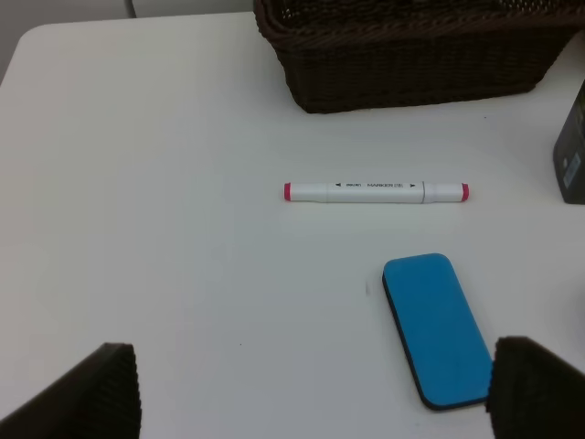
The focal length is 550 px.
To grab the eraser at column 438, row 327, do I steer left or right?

right

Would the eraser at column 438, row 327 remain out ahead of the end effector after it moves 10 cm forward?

yes

